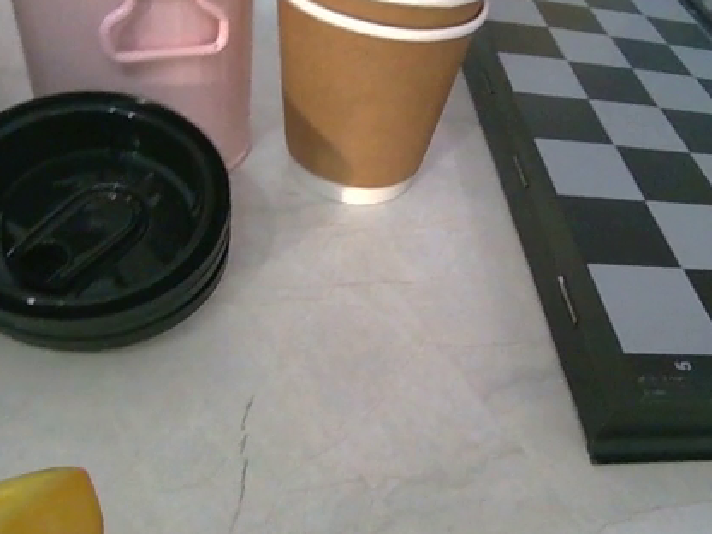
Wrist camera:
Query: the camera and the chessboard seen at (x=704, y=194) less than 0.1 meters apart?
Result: No.
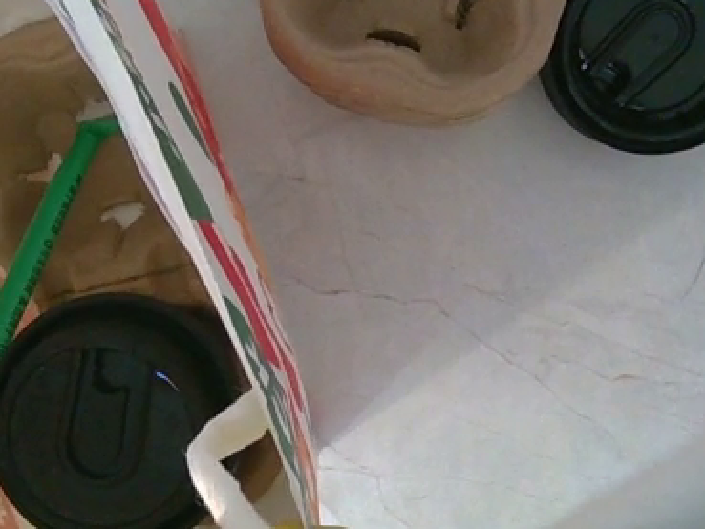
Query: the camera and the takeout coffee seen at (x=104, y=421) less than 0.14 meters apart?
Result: No.
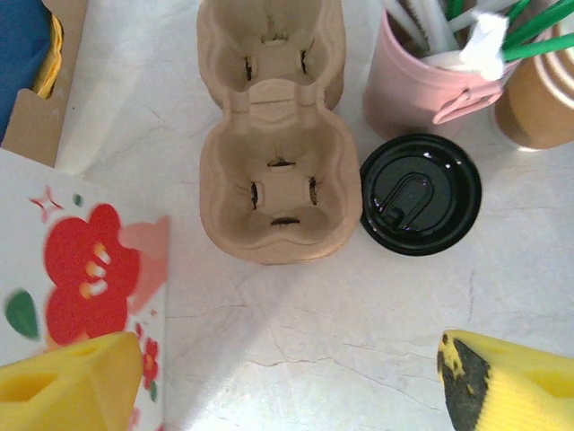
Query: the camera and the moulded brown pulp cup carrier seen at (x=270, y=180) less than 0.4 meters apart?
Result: Yes.
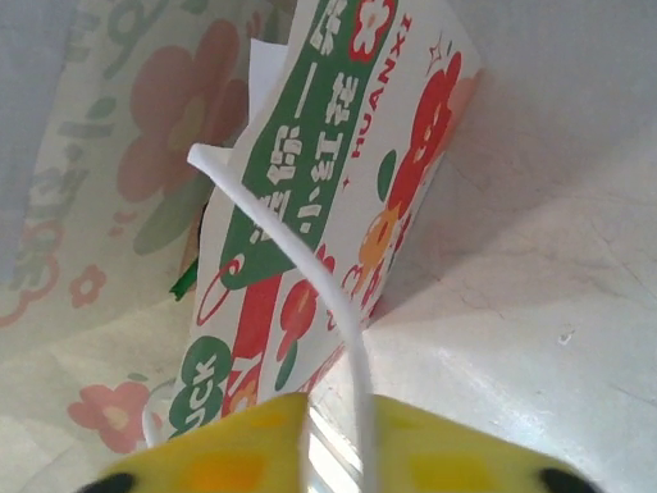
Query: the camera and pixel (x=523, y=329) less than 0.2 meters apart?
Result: No.
